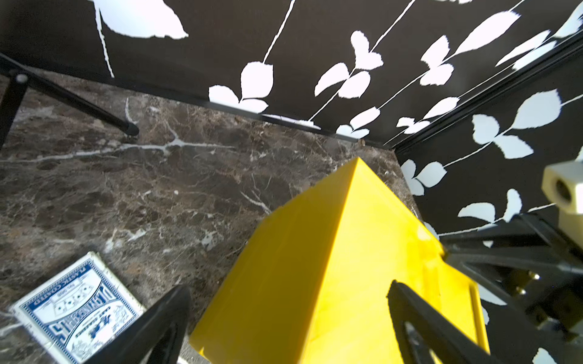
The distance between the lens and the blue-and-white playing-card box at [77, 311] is 8.0 inches.
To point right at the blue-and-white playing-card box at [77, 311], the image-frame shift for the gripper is down.
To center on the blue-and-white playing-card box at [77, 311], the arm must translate left.
